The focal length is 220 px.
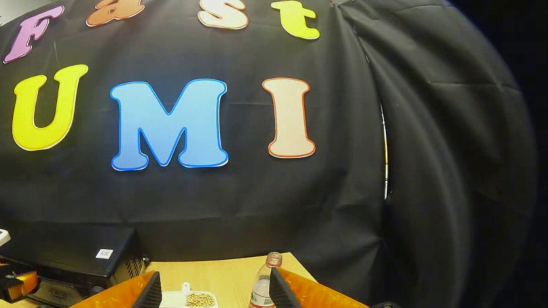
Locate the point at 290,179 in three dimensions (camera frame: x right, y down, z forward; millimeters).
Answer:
(56, 91, 699)

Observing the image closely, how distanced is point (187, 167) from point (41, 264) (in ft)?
1.626

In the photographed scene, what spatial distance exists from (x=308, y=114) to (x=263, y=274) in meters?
0.563

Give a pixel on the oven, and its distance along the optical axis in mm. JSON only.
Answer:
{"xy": [81, 256], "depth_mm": 259}

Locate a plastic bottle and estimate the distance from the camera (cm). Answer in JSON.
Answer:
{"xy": [263, 296], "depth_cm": 34.5}

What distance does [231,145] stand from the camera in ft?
2.085

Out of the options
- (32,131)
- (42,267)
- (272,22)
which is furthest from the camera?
(272,22)

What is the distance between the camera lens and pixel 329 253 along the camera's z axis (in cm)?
73.4

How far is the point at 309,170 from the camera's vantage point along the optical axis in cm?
72.3

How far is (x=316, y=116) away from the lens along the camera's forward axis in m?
0.735

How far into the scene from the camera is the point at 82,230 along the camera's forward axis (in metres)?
0.360

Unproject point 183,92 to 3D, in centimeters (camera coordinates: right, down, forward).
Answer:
(-25.4, -21.6, 58.6)

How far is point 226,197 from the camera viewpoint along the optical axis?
0.630 meters

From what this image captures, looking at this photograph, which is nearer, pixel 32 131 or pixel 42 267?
pixel 42 267

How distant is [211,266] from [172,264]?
132 mm

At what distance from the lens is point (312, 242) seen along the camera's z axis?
0.729m

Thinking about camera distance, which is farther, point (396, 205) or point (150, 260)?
point (396, 205)

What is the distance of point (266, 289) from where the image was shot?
1.133 feet

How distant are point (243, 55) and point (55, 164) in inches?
29.27
